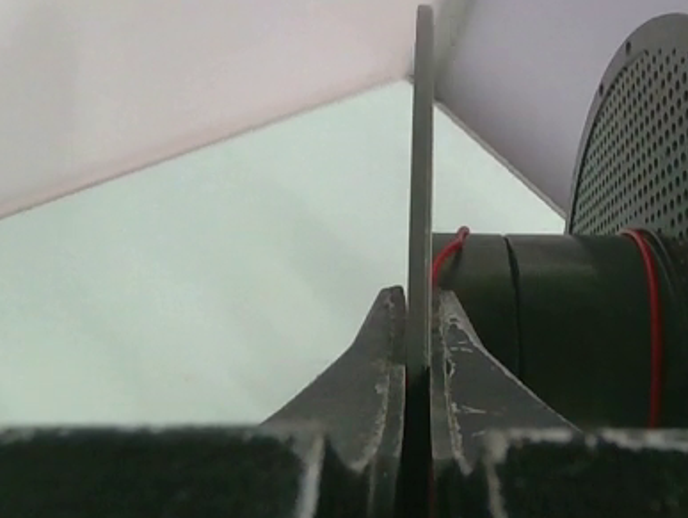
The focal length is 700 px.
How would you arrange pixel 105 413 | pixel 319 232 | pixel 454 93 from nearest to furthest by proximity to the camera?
pixel 105 413, pixel 319 232, pixel 454 93

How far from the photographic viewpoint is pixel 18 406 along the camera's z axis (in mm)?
589

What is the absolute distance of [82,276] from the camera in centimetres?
67.7

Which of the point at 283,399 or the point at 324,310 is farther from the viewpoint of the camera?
the point at 324,310

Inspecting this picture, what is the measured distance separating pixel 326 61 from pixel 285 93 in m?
0.069

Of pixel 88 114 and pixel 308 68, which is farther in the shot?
pixel 308 68

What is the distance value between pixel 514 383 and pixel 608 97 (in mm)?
159

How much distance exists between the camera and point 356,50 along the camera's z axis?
0.913 m

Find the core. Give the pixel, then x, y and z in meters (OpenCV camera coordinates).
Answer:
[557,308], at (0.055, 0.013, 0.176)

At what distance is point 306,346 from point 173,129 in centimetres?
28.9

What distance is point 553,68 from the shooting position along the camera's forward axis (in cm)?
89.6

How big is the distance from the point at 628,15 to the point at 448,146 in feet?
0.936

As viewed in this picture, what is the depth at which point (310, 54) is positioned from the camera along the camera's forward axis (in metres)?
0.851

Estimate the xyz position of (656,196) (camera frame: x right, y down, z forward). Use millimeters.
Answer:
(85, -17, 180)

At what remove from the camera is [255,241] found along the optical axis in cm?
75.4

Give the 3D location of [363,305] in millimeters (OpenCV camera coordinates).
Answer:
(22, 47, 724)

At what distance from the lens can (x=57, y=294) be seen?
66.1 centimetres

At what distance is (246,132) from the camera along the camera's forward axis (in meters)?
0.857
